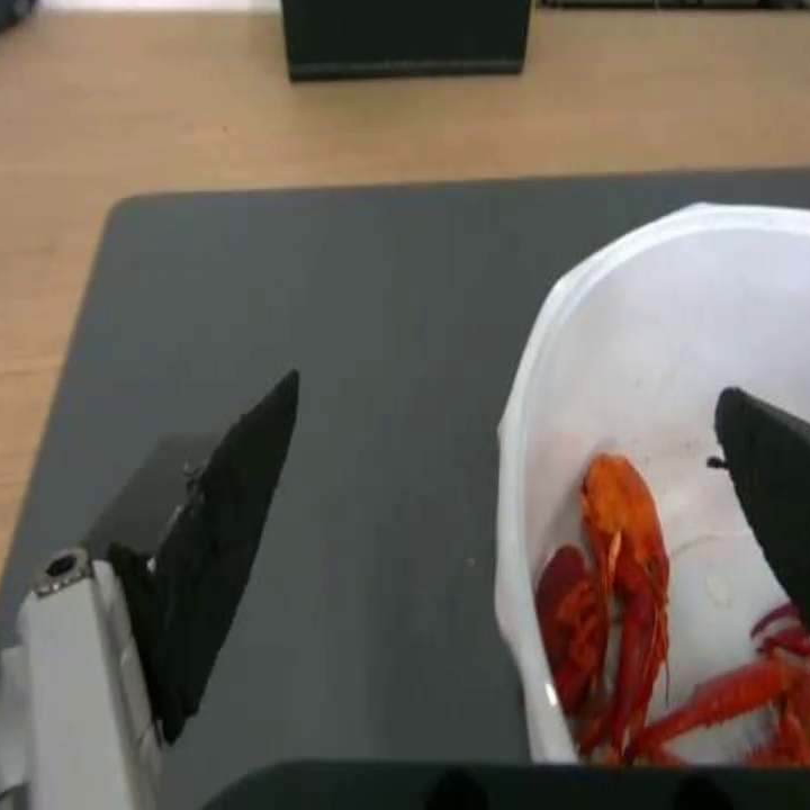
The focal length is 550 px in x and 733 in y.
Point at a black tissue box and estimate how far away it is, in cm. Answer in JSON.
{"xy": [338, 37], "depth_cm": 44.3}
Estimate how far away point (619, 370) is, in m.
0.221
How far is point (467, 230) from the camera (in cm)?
37.9
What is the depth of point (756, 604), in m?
0.229
